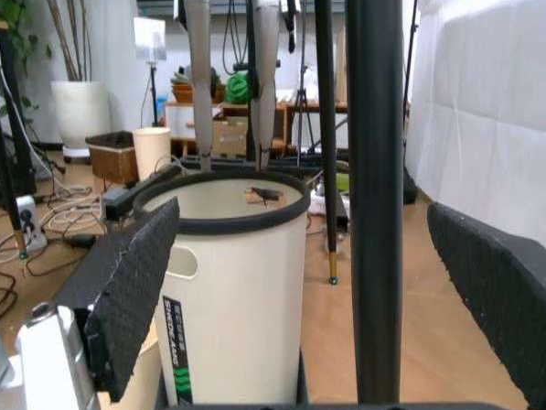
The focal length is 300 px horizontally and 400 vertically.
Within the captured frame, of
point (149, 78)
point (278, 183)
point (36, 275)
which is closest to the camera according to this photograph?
point (278, 183)

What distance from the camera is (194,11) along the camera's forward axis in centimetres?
97.0

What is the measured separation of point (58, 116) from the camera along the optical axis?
2332mm

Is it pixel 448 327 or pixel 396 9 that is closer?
pixel 396 9

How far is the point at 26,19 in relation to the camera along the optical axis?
2545 mm

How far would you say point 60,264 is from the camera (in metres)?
1.159

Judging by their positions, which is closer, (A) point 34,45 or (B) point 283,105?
(B) point 283,105

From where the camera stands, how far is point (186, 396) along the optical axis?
0.355m

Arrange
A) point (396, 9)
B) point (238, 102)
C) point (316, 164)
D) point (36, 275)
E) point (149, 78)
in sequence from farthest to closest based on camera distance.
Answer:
point (149, 78), point (238, 102), point (316, 164), point (36, 275), point (396, 9)

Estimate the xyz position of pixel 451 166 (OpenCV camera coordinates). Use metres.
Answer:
(0.827, -0.136, 1.366)

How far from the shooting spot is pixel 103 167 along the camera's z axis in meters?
2.040

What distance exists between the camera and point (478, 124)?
3.779 ft

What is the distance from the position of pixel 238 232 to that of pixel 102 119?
8.600ft

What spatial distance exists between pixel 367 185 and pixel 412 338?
712 millimetres

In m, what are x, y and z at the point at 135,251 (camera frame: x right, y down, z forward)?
(-0.040, 0.010, 0.086)

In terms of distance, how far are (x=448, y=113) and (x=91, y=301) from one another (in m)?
1.644

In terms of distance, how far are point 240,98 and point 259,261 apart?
2028mm

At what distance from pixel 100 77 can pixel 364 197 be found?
3047mm

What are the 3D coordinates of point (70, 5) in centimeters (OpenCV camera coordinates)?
(-164.3, -121.6, 237.3)

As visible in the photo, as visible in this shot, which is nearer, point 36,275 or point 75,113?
point 36,275

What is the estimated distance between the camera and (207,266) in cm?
29.8

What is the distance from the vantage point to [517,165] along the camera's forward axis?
930 millimetres

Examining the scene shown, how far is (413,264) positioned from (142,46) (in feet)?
6.353
